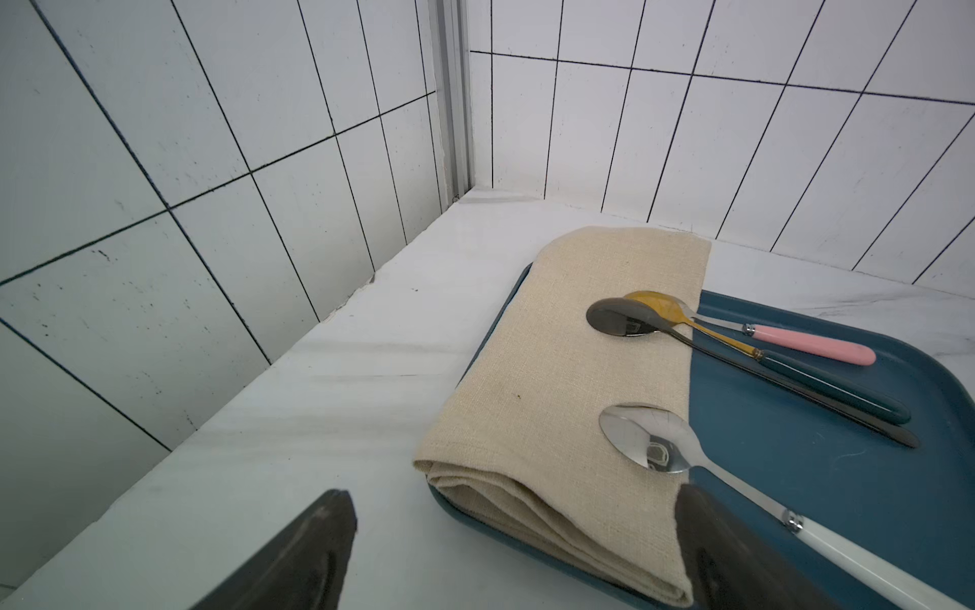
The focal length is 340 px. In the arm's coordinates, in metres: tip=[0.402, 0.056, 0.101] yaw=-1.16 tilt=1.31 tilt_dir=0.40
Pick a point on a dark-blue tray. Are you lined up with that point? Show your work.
Dark-blue tray: pixel (888, 494)
Going straight down, the gripper lands at: (492, 580)
Gap right in the picture ≈ 0.219 m
Gap up in the picture ≈ 0.039 m
Picture right, in the arm's axes = (cos(yaw), sin(yaw)) = (cos(-1.16), sin(-1.16)) = (0.399, -0.917)
Picture up, in the arm's axes = (-sin(yaw), cos(yaw)) = (0.917, 0.399)
Move = gap right × picture right + gap up × picture up = 0.219 × (0.399, -0.917) + 0.039 × (0.917, 0.399) = (0.123, -0.185) m
Target = tip + move = (0.402, 0.056) + (0.123, -0.185) = (0.525, -0.129) m
Length of the move = √(0.123² + (-0.185)²) = 0.222 m
Lined up (within 0.02 m)? 0.222 ≥ 0.02, so no
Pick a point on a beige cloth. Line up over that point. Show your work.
Beige cloth: pixel (516, 454)
Going straight down, the gripper lands at: (492, 580)
Gap right in the picture ≈ 0.011 m
Gap up in the picture ≈ 0.044 m
Picture right, in the arm's axes = (cos(yaw), sin(yaw)) = (cos(-1.16), sin(-1.16)) = (0.399, -0.917)
Picture up, in the arm's axes = (-sin(yaw), cos(yaw)) = (0.917, 0.399)
Move = gap right × picture right + gap up × picture up = 0.011 × (0.399, -0.917) + 0.044 × (0.917, 0.399) = (0.045, 0.007) m
Target = tip + move = (0.402, 0.056) + (0.045, 0.007) = (0.447, 0.063) m
Length of the move = √(0.045² + 0.007²) = 0.046 m
Lined up before moving (within 0.02 m)? 0.046 ≥ 0.02, so no
